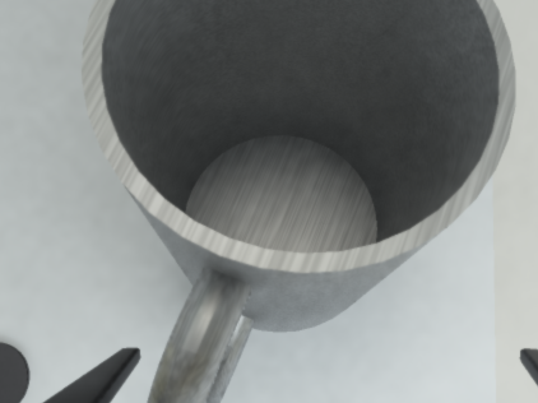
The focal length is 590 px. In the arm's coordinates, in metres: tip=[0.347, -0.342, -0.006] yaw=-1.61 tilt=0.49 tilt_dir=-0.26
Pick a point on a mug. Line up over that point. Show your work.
Mug: pixel (290, 119)
Where the gripper would land: (314, 360)
Error right in the image ≈ -0.011 m
Error up in the image ≈ 0.079 m
Image right, in the arm's axes = (cos(yaw), sin(yaw)) = (cos(-1.61), sin(-1.61)) = (-0.039, -0.999)
Image up, in the arm's axes = (-sin(yaw), cos(yaw)) = (0.999, -0.039)
Move = error right × image right + error up × image up = -0.011 × (-0.039, -0.999) + 0.079 × (0.999, -0.039) = (0.079, 0.008) m
New position = tip + move = (0.347, -0.342) + (0.079, 0.008) = (0.426, -0.334) m
Length of the move = √(0.079² + 0.008²) = 0.079 m
Already lined up (within 0.02 m)? 0.079 ≥ 0.02, so no
